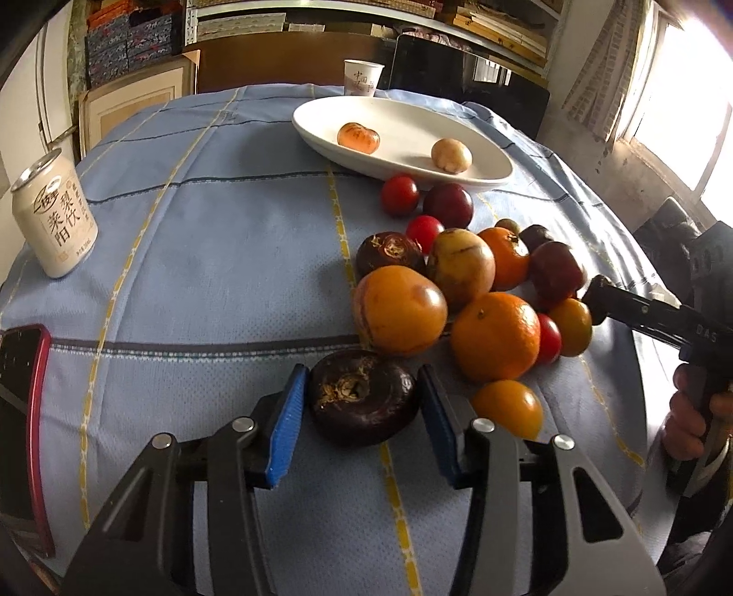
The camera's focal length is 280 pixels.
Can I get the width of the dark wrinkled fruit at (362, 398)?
about 4.3 cm
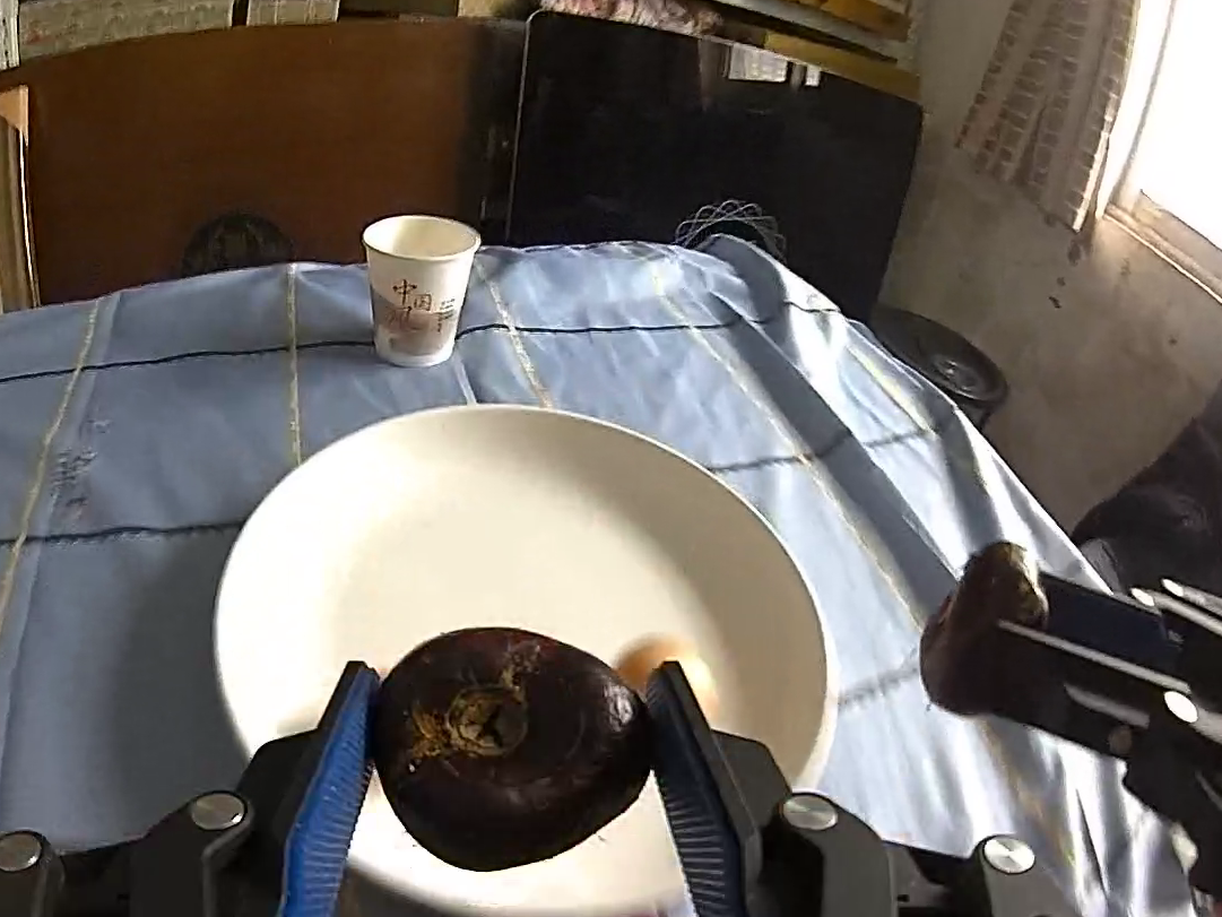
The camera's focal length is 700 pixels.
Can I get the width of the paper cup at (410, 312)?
about 5.9 cm
